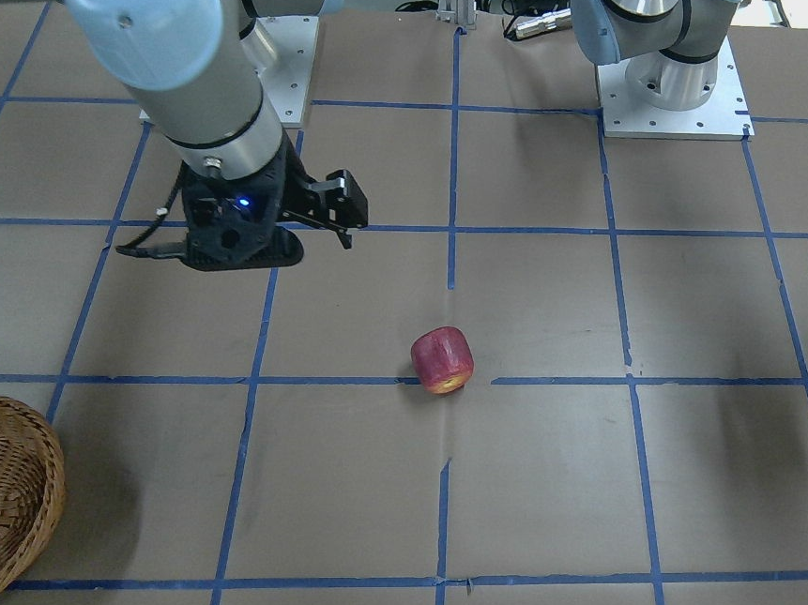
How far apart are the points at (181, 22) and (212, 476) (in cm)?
58.8
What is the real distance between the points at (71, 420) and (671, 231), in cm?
84.4
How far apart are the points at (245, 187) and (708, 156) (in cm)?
80.2
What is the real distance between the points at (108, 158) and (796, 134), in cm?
110.3
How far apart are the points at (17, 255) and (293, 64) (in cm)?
50.2
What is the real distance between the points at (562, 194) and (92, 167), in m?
0.718
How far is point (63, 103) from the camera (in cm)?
105.3
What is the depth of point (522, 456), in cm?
80.7
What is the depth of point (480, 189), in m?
1.007
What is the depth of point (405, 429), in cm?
81.8
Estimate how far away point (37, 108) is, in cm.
104.6
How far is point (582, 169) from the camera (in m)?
1.042
